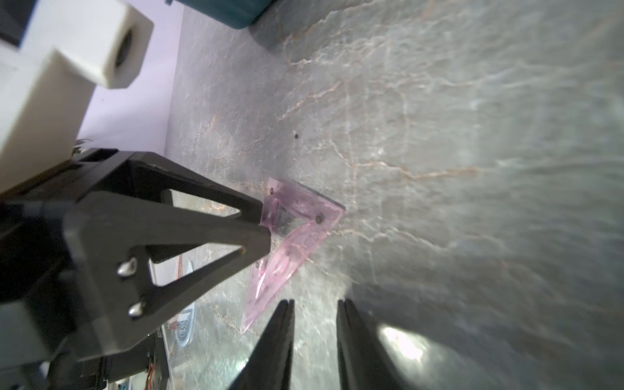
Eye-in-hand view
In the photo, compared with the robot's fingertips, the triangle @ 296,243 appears higher.
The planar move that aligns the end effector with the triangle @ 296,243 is 1 cm left and 0 cm up.
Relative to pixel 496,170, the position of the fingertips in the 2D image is lower.
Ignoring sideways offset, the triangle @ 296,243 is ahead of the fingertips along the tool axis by 4 cm.
